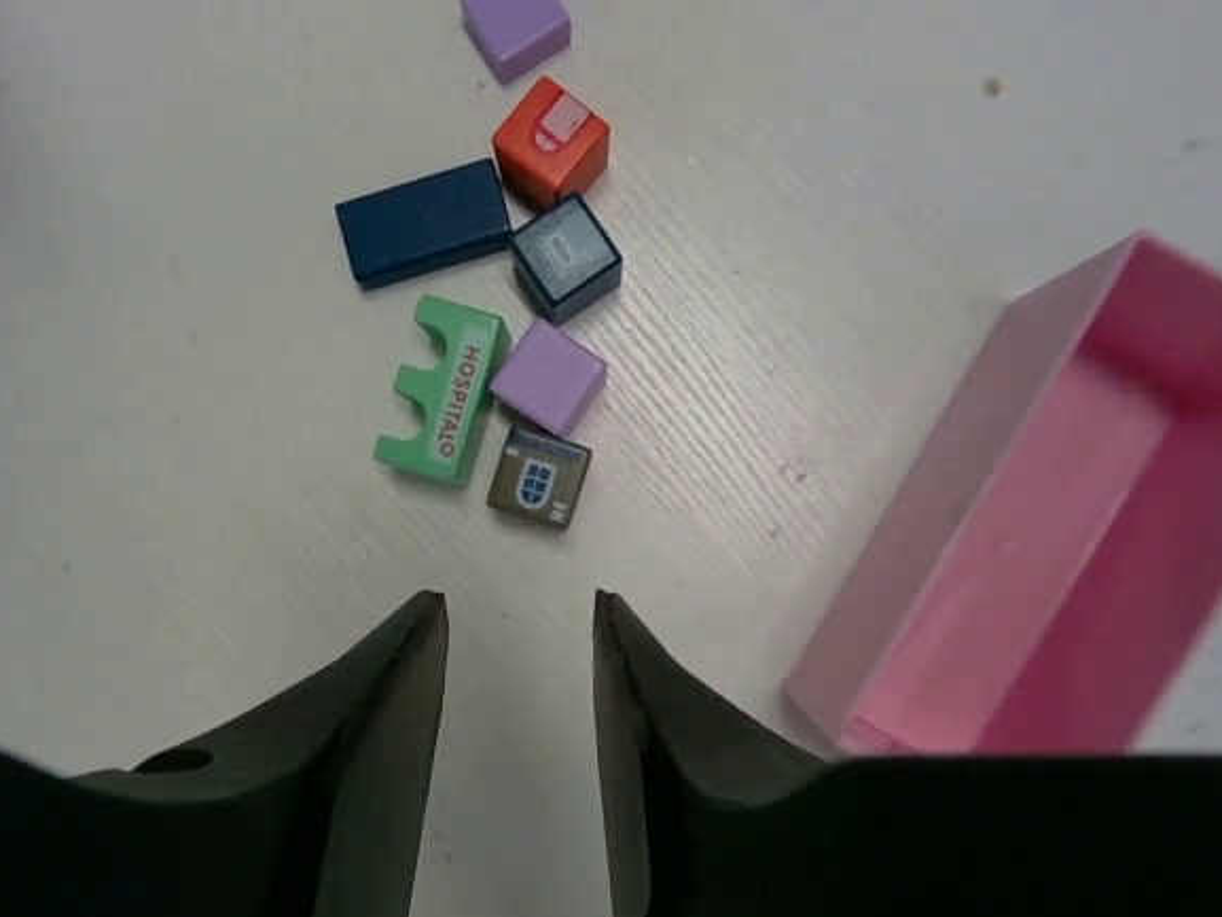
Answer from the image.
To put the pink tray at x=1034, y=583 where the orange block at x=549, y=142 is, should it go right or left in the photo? left
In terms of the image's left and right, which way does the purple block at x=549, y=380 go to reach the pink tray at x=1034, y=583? right
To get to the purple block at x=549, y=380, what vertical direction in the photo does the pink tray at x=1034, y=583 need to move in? up
